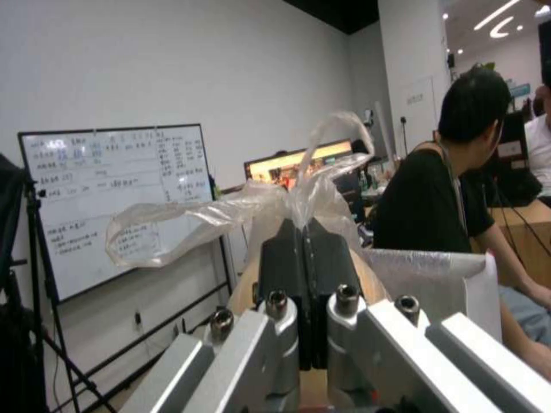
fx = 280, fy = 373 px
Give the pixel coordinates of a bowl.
I can't tell, because I don't see any bowl.
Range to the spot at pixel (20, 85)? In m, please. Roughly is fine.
Its depth is about 1.9 m.
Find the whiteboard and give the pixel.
(115, 195)
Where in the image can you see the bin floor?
I can't find the bin floor in this picture.
